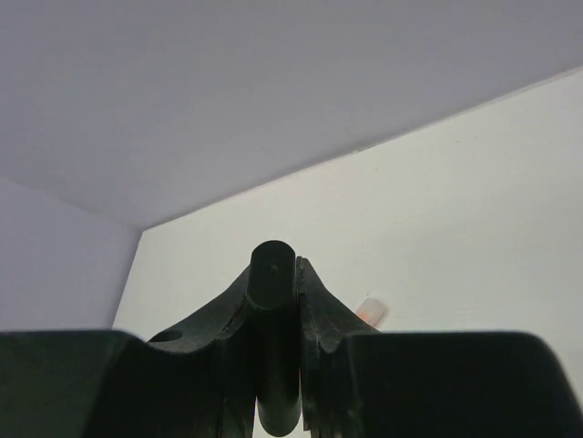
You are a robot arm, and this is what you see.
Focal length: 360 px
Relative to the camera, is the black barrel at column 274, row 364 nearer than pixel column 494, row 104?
yes
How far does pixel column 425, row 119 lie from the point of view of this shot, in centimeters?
41.2 centimeters
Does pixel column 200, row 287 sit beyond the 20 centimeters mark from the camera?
yes
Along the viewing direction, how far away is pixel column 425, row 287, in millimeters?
340 millimeters
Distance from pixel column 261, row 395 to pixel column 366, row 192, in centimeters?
35.9 centimeters
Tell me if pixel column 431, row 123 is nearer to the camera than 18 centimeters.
no
